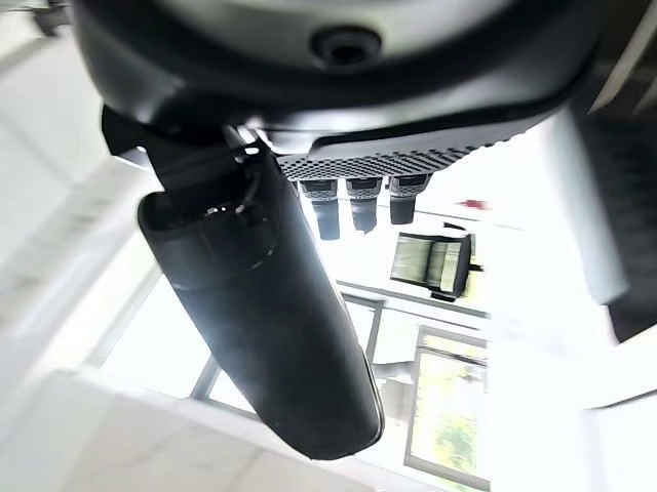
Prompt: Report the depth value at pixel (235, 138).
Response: 0.055 meters

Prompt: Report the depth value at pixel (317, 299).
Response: 0.069 meters

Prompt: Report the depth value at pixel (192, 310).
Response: 0.065 meters

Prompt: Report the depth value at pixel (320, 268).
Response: 0.070 meters

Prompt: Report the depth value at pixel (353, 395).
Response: 0.082 meters

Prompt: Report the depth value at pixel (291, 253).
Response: 0.063 meters

